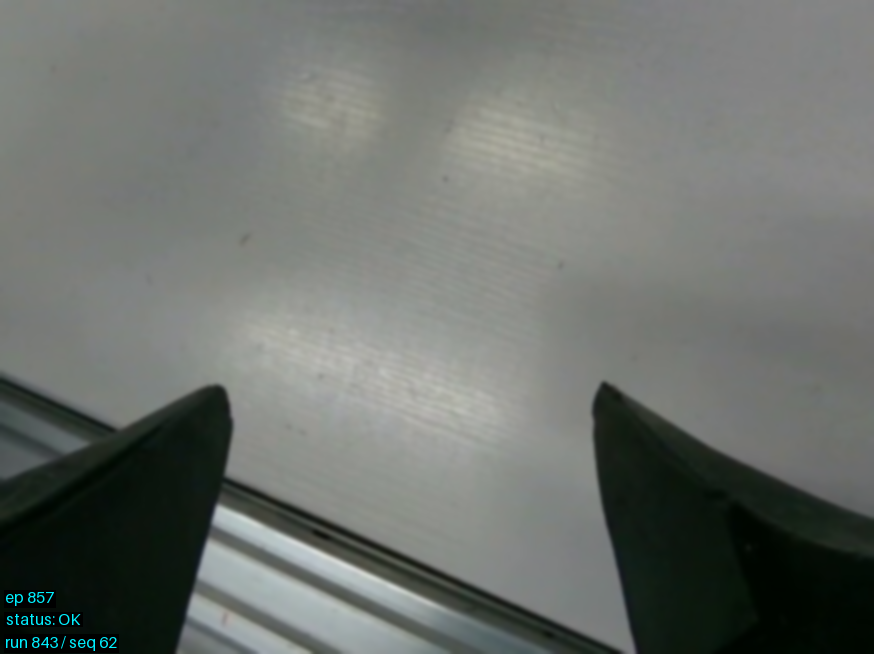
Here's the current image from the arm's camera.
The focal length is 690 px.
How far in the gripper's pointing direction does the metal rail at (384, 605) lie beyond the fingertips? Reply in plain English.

The along-axis distance from the fingertips to the metal rail at (384, 605) works out to 0.014 m.

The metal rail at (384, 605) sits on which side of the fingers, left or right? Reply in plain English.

Relative to the end effector, the metal rail at (384, 605) falls on the left.

